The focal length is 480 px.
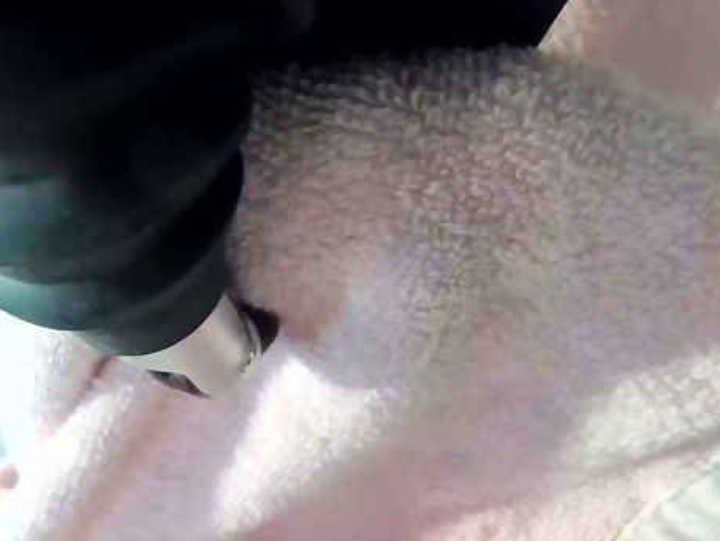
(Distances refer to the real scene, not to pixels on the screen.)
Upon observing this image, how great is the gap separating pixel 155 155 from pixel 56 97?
14 millimetres

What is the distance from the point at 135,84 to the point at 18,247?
0.024 m

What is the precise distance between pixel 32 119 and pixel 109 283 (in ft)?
0.090

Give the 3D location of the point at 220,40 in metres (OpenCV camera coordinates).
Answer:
(-0.016, -0.027, 0.054)

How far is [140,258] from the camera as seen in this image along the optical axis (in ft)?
0.207

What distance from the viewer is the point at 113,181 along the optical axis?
5.0 centimetres

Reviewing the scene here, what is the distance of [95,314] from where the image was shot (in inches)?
2.52

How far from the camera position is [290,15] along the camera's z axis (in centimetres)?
6.2

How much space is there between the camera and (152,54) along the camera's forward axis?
0.154 ft

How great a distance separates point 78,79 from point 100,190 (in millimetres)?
12

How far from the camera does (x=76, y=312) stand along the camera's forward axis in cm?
6.3

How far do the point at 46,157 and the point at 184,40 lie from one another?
0.019 metres

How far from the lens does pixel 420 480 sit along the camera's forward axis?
13.7cm

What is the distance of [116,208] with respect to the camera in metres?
0.053

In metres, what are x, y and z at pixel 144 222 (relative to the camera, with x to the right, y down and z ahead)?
(-0.027, -0.006, 0.059)

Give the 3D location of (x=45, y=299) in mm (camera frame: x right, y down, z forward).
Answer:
(-42, 4, 62)

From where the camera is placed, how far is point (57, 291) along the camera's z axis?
0.062m
